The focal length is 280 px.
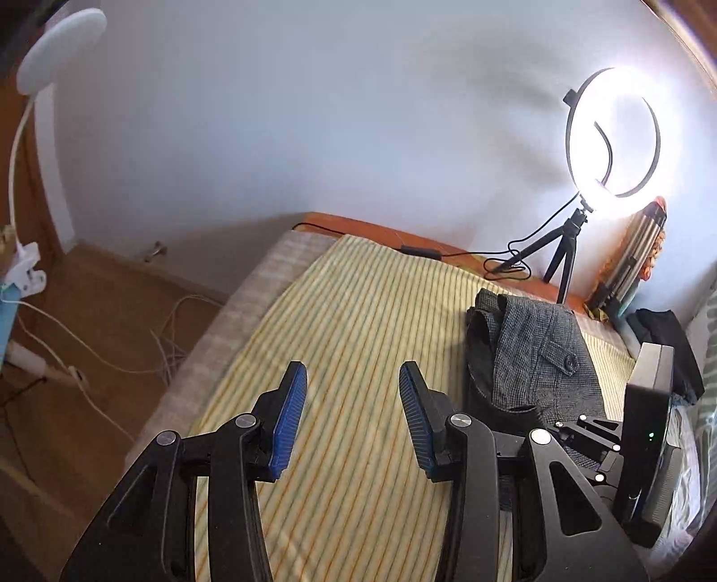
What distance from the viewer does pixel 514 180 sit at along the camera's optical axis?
1.257 feet

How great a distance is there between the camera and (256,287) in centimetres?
33.3

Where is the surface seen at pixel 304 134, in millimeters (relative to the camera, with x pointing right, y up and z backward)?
(-87, 288, -416)

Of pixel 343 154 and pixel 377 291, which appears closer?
pixel 377 291

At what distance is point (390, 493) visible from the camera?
0.178 m

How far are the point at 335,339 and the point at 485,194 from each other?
362mm

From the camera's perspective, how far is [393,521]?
160 millimetres

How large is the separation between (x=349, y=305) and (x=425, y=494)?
8.84 inches

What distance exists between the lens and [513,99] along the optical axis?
290 millimetres

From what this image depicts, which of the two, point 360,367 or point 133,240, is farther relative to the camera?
point 133,240

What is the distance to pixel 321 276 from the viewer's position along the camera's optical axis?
0.361 m

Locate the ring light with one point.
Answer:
(622, 135)

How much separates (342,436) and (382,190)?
1.326 feet

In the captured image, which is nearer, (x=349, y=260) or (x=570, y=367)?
(x=570, y=367)

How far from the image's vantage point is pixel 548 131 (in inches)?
11.90

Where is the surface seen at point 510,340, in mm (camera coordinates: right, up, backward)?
(176, -48, -269)

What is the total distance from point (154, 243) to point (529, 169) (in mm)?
983

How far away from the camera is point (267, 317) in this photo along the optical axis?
0.293 m
